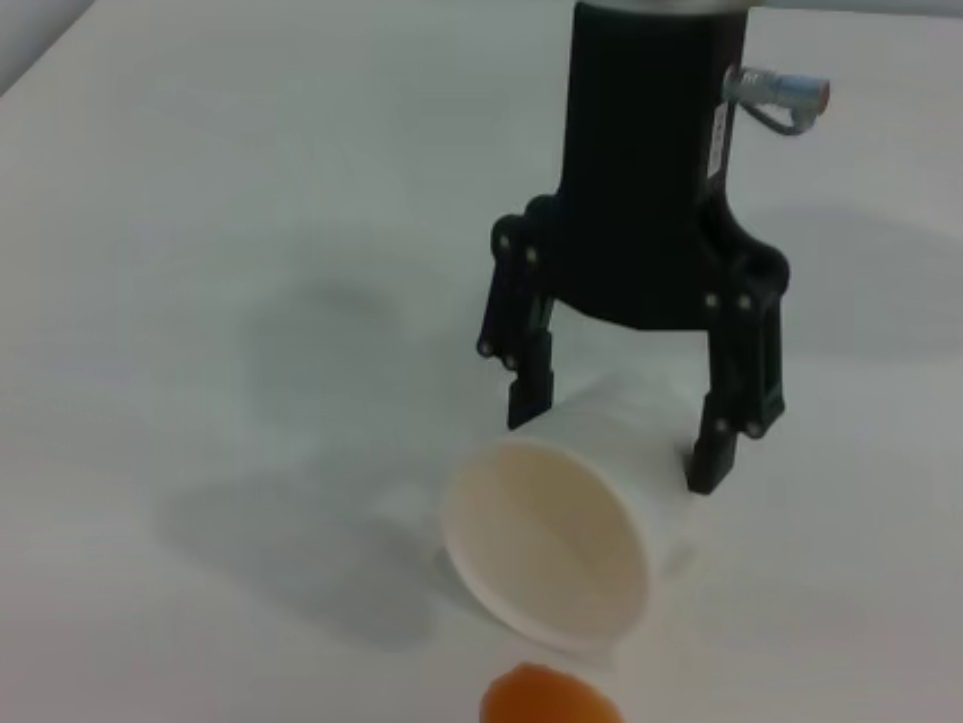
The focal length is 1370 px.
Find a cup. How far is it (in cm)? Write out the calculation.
Position in the image: (597, 480)
Opposite edges: (473, 591), (682, 468)
Span in the image = √((682 - 473)² + (591 - 468)²) = 243 px
True span ≈ 7.7 cm
Distance from the camera = focal length × true span / span in the image = 1370 × 7.7 / 243 = 43.4 cm
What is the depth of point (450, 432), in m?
0.518
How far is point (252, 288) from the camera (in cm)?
59.8
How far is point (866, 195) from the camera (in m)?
0.669
